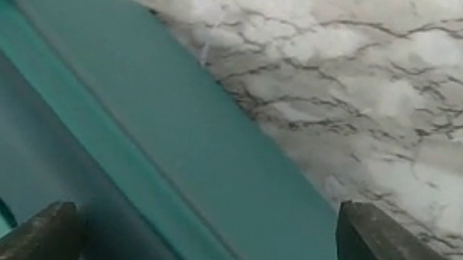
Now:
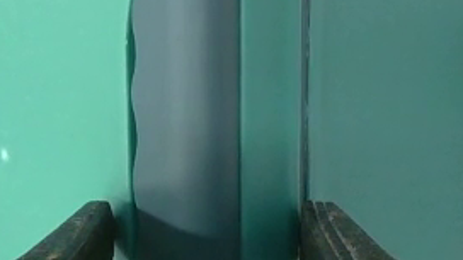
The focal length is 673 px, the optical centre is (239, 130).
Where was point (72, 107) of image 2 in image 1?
out of view
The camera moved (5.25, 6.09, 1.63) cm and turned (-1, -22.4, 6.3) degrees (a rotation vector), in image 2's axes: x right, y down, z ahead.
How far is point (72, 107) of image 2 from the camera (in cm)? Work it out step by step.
Match in image 1: out of view, so can't triangulate
Estimated depth ≈ 15.8 cm
